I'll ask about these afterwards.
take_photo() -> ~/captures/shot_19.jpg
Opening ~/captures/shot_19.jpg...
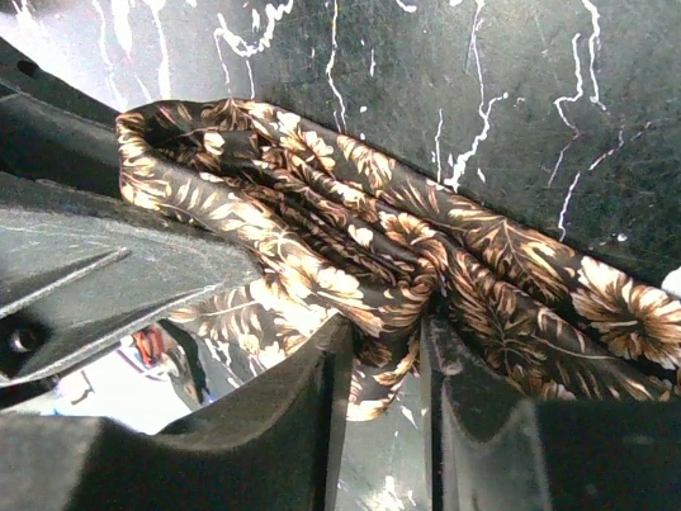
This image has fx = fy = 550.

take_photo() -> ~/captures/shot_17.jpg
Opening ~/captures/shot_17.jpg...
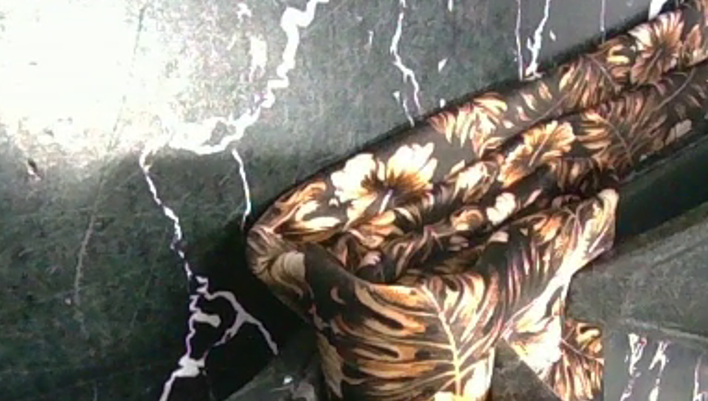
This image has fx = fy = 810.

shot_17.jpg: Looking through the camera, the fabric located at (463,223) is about 14 cm away.
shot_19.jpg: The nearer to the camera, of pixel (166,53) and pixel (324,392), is pixel (324,392).
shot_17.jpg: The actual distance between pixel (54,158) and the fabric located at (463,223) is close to 7 cm.
